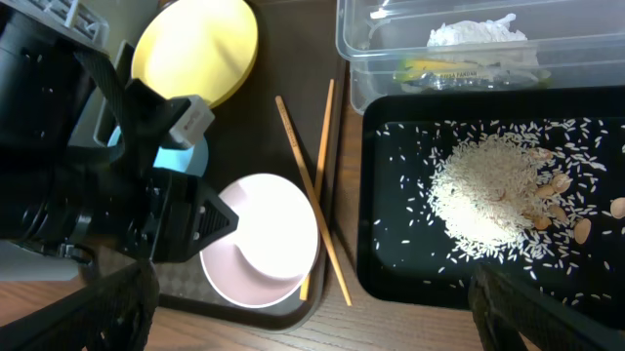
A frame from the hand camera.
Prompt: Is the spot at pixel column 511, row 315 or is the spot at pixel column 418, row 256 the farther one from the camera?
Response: The spot at pixel column 418, row 256 is the farther one.

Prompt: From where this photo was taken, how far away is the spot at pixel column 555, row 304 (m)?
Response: The spot at pixel column 555, row 304 sits about 0.069 m away.

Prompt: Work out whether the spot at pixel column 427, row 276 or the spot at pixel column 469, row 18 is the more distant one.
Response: The spot at pixel column 469, row 18 is the more distant one.

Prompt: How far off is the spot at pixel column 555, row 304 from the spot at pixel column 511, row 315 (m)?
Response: approx 0.010 m

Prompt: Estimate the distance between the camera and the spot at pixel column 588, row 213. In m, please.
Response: 0.269 m or so.

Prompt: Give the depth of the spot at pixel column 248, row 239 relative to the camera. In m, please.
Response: The camera is 0.337 m from the spot at pixel column 248, row 239.

